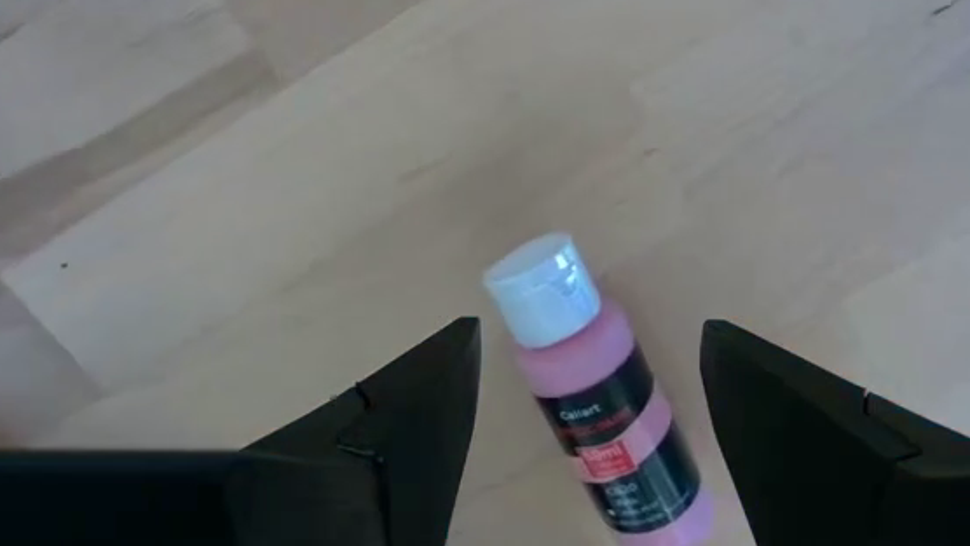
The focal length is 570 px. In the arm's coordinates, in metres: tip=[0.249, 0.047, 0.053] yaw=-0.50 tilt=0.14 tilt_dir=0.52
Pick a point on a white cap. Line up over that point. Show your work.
White cap: at (541, 288)
Where the gripper would land: (566, 284)
Error right in the picture: about -0.006 m
Error up in the picture: about -0.001 m
Picture right, in the arm's axes = (cos(yaw), sin(yaw)) = (cos(-0.50), sin(-0.50)) = (0.878, -0.479)
Picture up, in the arm's axes = (-sin(yaw), cos(yaw)) = (0.479, 0.878)
Move = error right * picture right + error up * picture up = -0.006 * (0.878, -0.479) + (-0.001) * (0.479, 0.878) = (-0.006, 0.002) m
Target = tip + move = (0.249, 0.047) + (-0.006, 0.002) = (0.243, 0.049) m
Distance to move = sqrt((-0.006)^2 + 0.002^2) = 0.006 m
Lined up before the move (within 0.02 m)? 0.006 < 0.02, so yes
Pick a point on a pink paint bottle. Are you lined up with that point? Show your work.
Pink paint bottle: at (597, 414)
Where the gripper would land: (566, 284)
Error right in the picture: about 0.009 m
Error up in the picture: about -0.035 m
Picture right, in the arm's axes = (cos(yaw), sin(yaw)) = (cos(-0.50), sin(-0.50)) = (0.878, -0.479)
Picture up, in the arm's axes = (-sin(yaw), cos(yaw)) = (0.479, 0.878)
Move = error right * picture right + error up * picture up = 0.009 * (0.878, -0.479) + (-0.035) * (0.479, 0.878) = (-0.009, -0.035) m
Target = tip + move = (0.249, 0.047) + (-0.009, -0.035) = (0.240, 0.012) m
Distance to move = sqrt((-0.009)^2 + (-0.035)^2) = 0.036 m
Lined up (within 0.02 m)? 0.036 >= 0.02, so no
